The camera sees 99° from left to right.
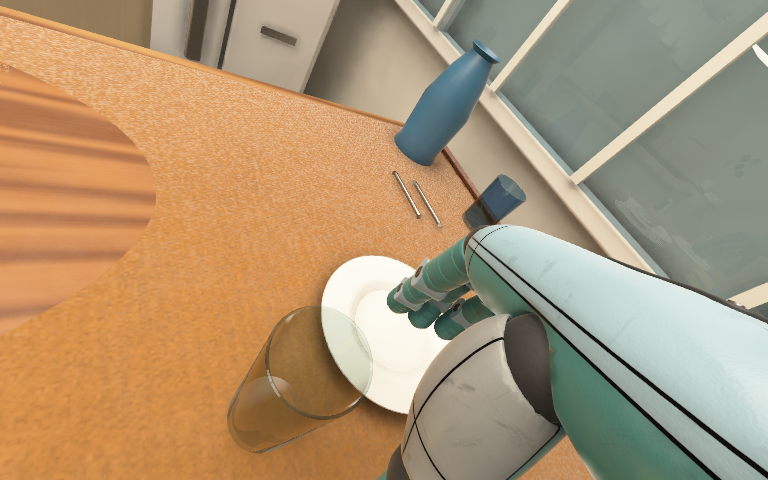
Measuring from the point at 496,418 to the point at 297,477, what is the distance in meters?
0.262

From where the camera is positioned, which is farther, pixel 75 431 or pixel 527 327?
pixel 75 431

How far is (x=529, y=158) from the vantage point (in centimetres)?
81.1

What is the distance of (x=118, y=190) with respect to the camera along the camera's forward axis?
338mm

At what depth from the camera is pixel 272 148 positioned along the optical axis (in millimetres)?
504

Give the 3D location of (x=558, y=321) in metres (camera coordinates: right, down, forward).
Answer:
(0.039, 0.018, 0.075)

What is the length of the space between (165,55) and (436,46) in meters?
0.790

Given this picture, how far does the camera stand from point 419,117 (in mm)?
678

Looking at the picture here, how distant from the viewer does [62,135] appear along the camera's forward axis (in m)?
0.343

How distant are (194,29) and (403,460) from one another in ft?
4.393

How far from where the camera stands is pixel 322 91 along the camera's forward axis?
1732 mm

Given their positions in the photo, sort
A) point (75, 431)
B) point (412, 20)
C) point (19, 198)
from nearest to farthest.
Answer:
point (75, 431), point (19, 198), point (412, 20)

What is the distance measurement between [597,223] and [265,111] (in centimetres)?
69.0

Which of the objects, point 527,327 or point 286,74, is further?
point 286,74

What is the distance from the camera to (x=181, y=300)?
0.305 metres

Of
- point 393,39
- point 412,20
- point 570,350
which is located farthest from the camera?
point 393,39

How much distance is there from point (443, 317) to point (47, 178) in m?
0.382

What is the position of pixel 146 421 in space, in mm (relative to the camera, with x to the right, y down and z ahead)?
(-174, 133, 242)

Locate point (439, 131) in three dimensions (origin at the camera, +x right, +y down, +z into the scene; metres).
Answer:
(0.113, -0.222, 0.675)

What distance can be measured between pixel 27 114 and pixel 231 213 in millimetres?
214

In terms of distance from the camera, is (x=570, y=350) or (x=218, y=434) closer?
(x=570, y=350)

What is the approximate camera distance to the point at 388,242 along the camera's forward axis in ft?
1.678

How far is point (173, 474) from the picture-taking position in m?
0.233
